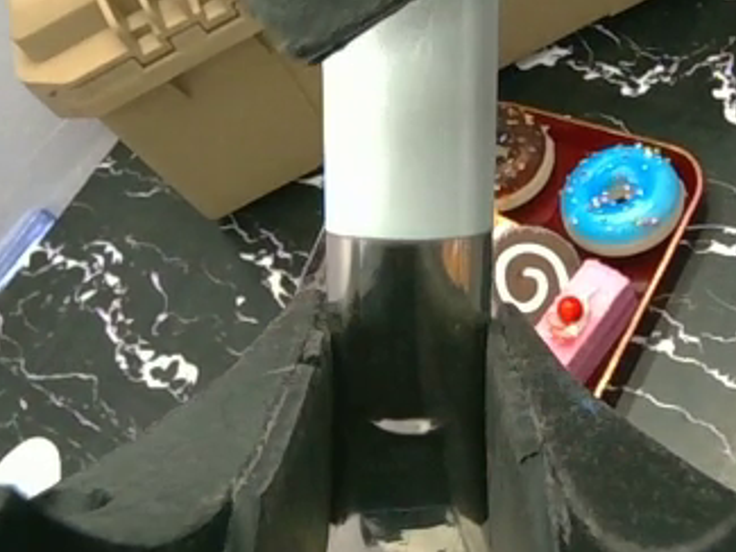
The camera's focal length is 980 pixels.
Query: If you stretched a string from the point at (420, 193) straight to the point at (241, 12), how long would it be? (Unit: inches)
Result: 16.6 inches
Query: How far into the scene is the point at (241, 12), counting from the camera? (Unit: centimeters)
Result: 51.7 centimeters
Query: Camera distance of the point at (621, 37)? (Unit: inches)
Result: 24.7 inches
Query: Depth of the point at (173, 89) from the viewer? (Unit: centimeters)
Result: 55.8 centimeters
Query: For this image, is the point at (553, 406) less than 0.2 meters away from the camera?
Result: yep
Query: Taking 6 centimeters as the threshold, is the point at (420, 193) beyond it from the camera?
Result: yep
